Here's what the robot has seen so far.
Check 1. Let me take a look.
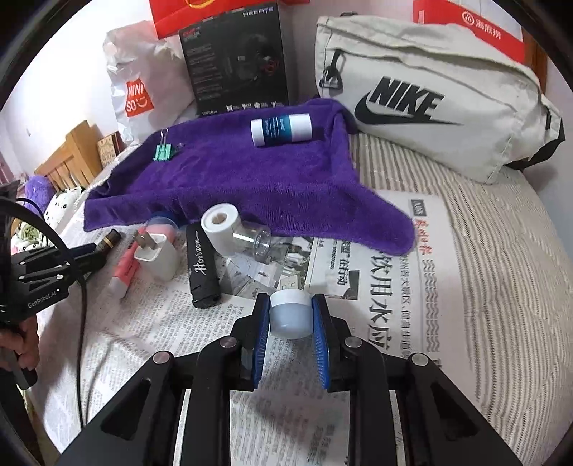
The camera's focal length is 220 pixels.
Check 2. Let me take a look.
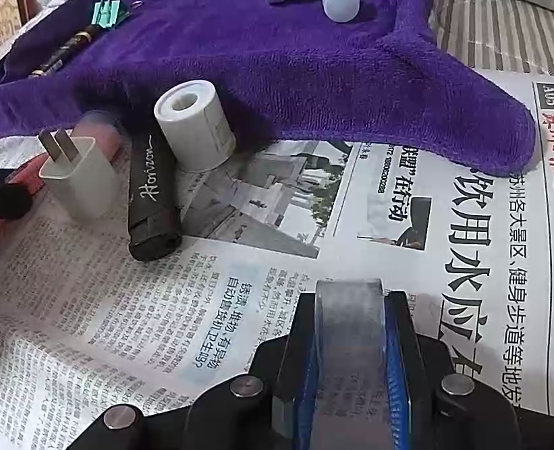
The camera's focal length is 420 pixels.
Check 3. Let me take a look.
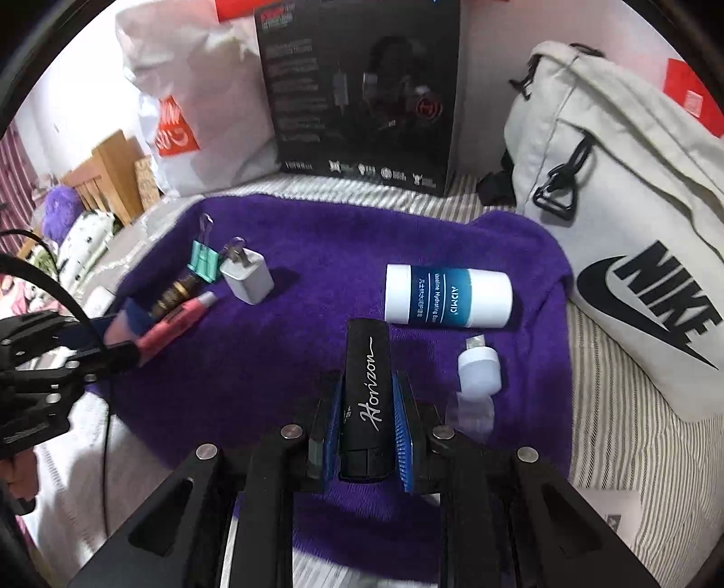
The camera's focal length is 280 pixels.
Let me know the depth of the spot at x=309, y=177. I'd say 31.5cm.
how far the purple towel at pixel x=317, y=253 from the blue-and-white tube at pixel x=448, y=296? It's about 11.4cm.
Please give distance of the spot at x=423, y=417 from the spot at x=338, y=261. 14.9cm
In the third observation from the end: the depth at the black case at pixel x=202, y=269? Maybe 14.8cm.
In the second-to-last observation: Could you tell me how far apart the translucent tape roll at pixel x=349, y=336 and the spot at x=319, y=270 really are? 3.0cm
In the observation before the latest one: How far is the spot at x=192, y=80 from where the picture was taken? About 17.9cm from the camera.
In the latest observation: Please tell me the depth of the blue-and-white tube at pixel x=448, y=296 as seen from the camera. Maybe 15.0cm.
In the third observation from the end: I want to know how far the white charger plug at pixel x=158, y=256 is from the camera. The camera is 14.1cm from the white charger plug at pixel x=158, y=256.
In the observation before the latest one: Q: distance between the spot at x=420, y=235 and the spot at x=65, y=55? About 31.7cm, straight-line.
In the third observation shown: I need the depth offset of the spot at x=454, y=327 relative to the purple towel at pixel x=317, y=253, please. Just about -5.5cm.
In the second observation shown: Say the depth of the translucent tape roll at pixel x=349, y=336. I'd estimate 11.6cm.
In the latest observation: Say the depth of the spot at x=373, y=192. Close to 28.4cm.
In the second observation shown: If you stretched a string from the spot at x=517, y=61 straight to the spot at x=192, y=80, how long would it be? ~17.5cm
